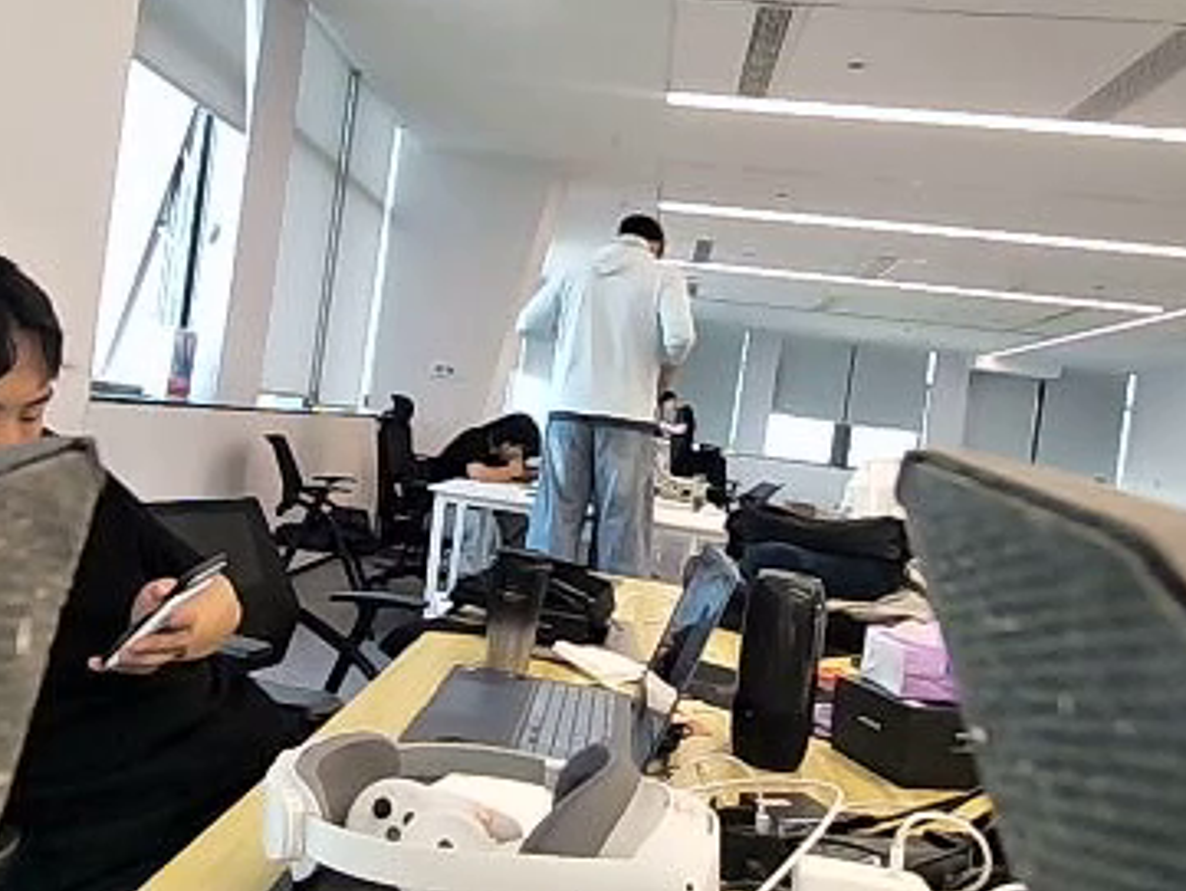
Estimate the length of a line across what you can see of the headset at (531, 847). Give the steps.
Physical size: about 27.9 cm
Opposite edges: (269, 818), (716, 868)
Size in pixels = sqrt((716 - 269)^2 + (868 - 818)^2) = 450 px
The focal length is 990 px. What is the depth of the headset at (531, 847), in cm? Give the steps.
Distance from the camera = focal length * physical size / size in pixels = 990 * 27.9 / 450 = 61.4 cm
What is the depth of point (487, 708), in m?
1.185
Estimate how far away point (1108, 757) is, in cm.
6.6
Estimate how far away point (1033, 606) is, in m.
0.074
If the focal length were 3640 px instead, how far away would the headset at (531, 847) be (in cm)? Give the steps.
Distance from the camera = focal length * physical size / size in pixels = 3640 * 27.9 / 450 = 225.7 cm
